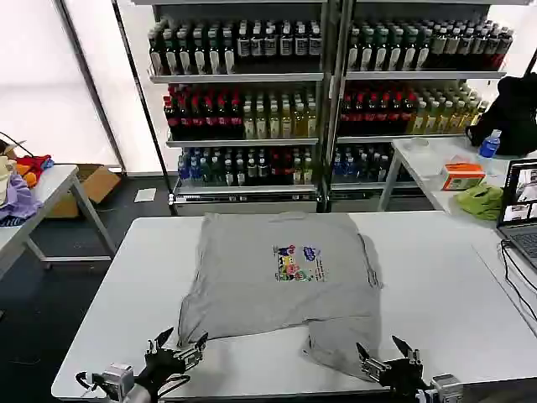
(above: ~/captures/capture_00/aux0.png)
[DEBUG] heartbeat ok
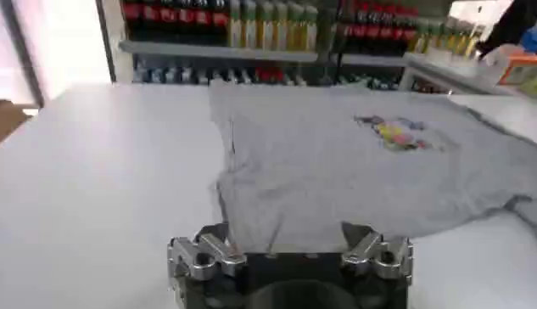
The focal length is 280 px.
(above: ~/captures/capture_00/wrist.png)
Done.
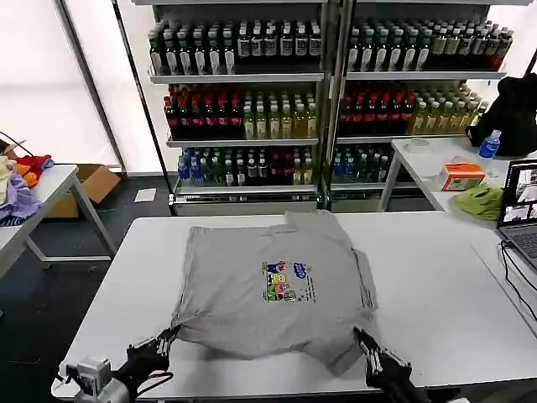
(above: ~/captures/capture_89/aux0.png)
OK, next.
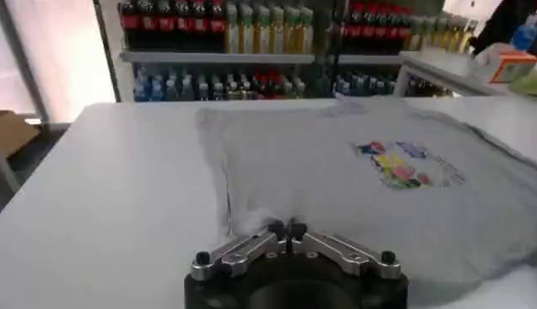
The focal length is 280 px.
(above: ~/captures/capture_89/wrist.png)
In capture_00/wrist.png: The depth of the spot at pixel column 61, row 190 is 29 cm.
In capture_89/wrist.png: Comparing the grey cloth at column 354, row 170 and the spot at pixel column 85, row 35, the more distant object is the spot at pixel column 85, row 35.
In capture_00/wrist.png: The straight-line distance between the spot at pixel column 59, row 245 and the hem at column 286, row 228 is 20 cm.
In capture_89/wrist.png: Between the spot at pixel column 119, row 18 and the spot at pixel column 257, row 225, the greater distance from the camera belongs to the spot at pixel column 119, row 18.
